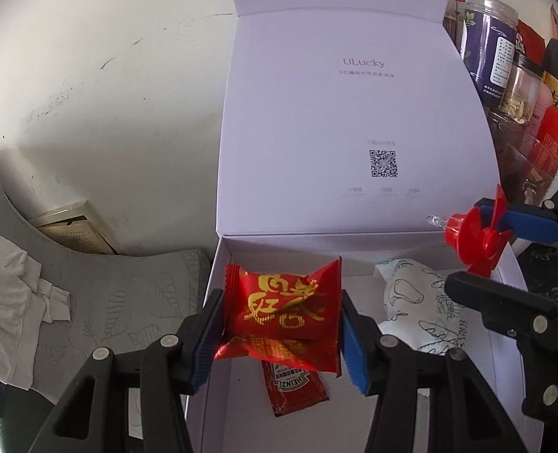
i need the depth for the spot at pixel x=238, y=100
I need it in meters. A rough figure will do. 0.17 meters
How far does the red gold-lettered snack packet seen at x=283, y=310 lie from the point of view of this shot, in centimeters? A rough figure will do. 9 centimeters
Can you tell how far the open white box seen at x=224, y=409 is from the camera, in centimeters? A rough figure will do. 13 centimeters
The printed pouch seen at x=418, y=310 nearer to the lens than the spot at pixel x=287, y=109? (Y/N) Y
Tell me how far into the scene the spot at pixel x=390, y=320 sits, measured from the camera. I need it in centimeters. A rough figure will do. 12 centimeters
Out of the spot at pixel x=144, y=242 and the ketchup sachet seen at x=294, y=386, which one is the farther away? the spot at pixel x=144, y=242
